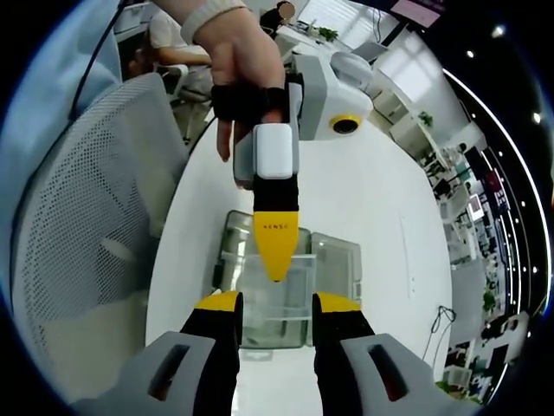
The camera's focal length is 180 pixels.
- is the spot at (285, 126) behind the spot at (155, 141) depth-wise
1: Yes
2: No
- 2
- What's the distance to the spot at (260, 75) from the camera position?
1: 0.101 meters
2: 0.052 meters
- 1
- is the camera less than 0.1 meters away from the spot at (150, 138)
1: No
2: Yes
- 1
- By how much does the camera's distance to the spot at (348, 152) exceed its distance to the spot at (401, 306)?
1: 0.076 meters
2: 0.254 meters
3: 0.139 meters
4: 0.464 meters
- 3
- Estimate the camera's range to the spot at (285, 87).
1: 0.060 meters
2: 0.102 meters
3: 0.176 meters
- 2
